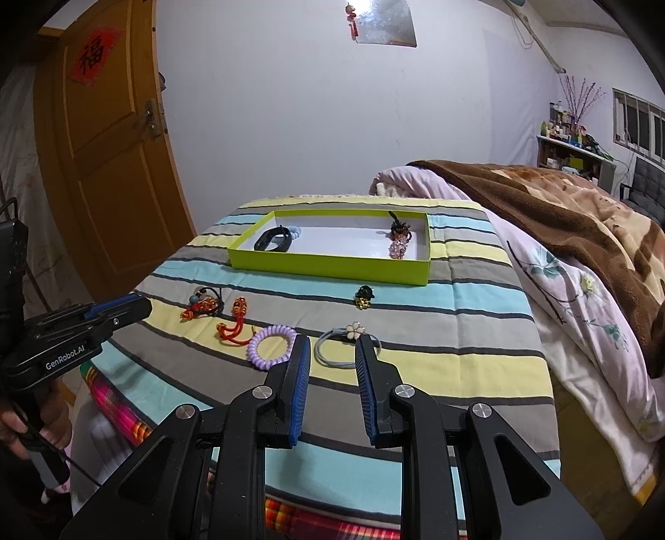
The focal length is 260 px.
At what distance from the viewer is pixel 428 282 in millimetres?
288

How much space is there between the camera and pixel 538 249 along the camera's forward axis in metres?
0.380

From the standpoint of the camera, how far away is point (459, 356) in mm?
200

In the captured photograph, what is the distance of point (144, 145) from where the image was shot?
79.2 cm

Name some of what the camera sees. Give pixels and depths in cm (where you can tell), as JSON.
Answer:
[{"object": "black band", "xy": [274, 241]}, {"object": "green tray", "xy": [328, 266], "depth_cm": 31.0}, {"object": "purple coil", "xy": [270, 342], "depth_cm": 24.4}, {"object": "door", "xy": [112, 166]}]

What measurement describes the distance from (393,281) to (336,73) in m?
1.366

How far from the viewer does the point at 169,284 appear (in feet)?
1.167

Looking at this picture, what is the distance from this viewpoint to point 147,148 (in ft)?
2.641

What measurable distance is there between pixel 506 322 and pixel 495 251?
149 millimetres

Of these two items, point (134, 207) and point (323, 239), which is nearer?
point (323, 239)

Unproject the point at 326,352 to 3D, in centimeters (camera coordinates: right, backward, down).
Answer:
(-0.3, -22.7, 6.7)

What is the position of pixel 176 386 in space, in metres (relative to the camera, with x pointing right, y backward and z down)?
(-0.150, -0.200, 0.104)

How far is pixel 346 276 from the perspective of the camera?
1.020 ft

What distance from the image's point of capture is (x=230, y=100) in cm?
104.7

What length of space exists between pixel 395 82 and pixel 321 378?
1.586 metres

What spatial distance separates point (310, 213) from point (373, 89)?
1222 mm

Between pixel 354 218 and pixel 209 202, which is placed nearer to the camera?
pixel 354 218

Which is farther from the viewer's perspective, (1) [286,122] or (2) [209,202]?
(2) [209,202]
